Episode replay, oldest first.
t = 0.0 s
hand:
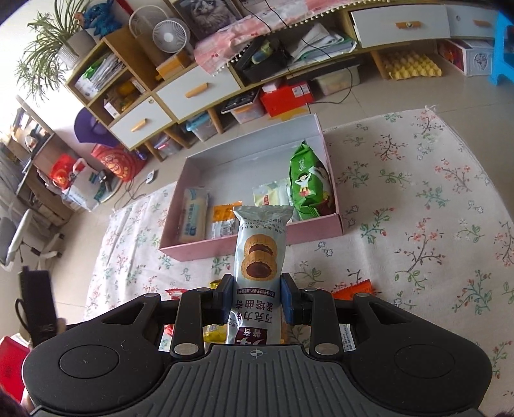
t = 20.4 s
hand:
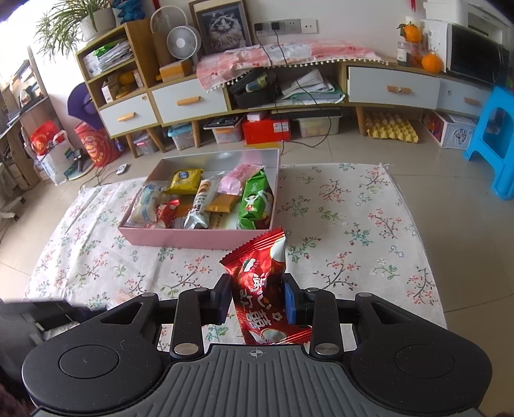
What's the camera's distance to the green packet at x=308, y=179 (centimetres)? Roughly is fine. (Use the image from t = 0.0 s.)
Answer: 25 cm.
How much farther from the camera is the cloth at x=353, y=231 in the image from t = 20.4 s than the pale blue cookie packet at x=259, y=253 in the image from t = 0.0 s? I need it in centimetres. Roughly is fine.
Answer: 19 cm.
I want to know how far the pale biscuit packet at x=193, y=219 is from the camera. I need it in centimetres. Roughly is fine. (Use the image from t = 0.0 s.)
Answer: 34 cm.
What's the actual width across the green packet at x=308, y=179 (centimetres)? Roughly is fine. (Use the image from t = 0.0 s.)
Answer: 4 cm.
